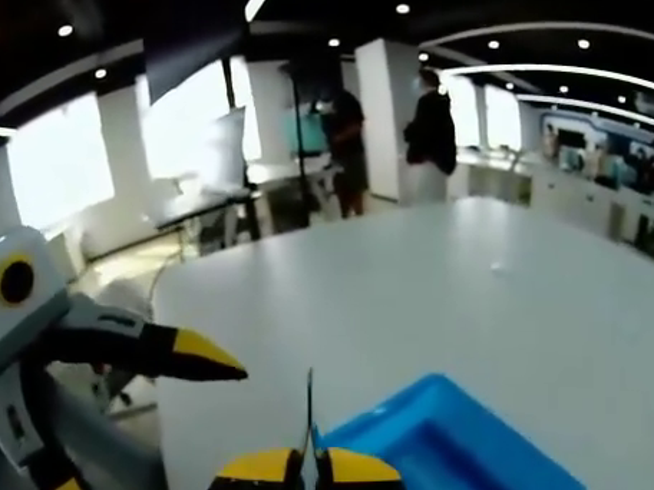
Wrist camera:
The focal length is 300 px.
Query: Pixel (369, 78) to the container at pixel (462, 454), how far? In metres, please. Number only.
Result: 4.19
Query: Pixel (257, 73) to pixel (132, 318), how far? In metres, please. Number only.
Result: 4.38
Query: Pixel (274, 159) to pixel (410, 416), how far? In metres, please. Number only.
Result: 4.18
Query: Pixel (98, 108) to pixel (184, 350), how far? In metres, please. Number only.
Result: 4.42
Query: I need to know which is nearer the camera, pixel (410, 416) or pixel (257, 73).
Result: pixel (410, 416)
